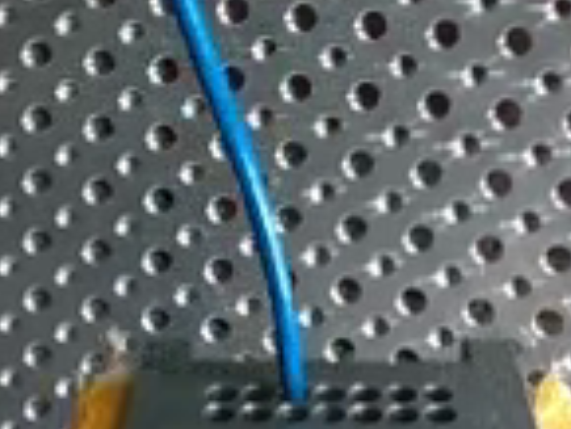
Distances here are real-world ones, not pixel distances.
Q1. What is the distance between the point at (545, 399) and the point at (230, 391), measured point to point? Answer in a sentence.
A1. My estimate is 3.4 cm.

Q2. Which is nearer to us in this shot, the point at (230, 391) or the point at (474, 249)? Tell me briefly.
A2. Closer: the point at (230, 391)

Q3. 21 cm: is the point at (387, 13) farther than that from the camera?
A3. Yes.

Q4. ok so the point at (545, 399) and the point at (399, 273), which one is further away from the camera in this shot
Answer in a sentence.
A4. I'd go with the point at (399, 273).

